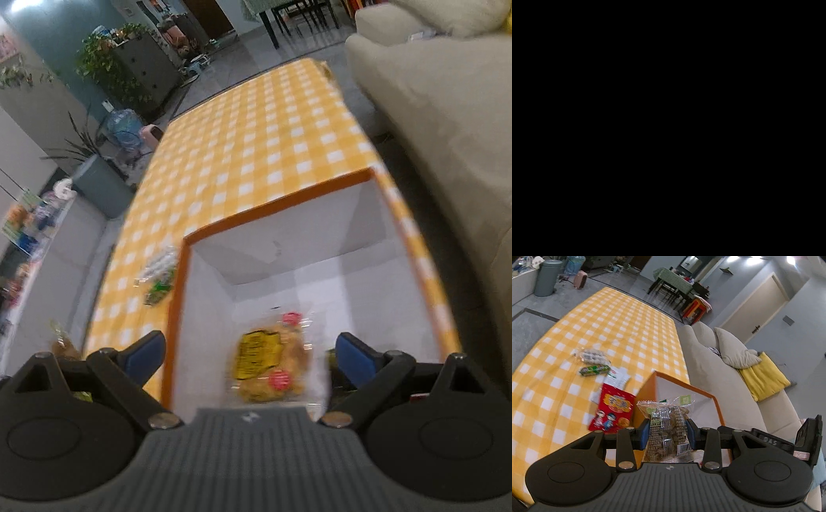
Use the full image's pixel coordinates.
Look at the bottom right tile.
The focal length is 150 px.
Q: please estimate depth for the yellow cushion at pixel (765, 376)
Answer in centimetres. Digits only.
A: 107.2
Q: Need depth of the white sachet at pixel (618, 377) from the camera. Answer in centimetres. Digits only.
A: 39.7
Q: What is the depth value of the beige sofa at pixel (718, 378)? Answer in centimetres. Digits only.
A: 87.7
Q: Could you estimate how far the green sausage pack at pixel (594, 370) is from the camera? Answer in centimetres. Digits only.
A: 34.8
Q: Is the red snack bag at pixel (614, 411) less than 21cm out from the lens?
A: No
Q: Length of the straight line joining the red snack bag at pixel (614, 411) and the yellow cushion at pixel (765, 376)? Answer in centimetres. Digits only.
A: 122.9
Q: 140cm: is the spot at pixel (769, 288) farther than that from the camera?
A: Yes
